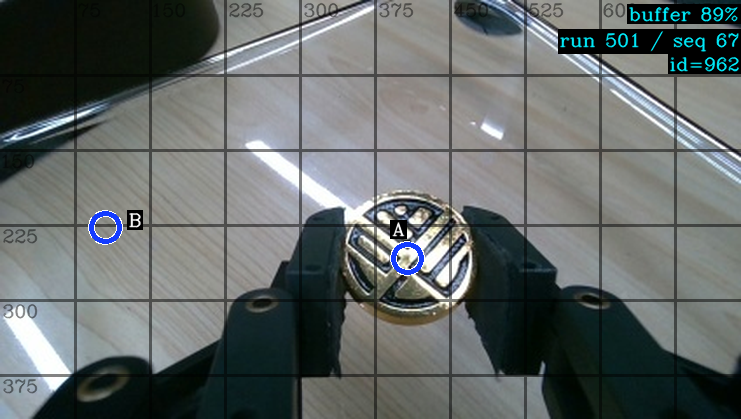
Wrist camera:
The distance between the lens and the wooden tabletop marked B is 166 millimeters.
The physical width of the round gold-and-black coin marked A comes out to 30 millimeters.
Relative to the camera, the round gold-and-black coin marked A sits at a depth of 88 millimeters.
